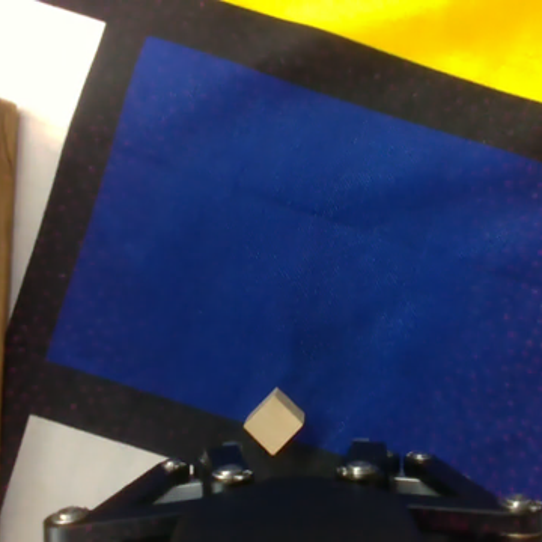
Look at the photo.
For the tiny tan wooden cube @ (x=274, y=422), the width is 2.2 centimeters.
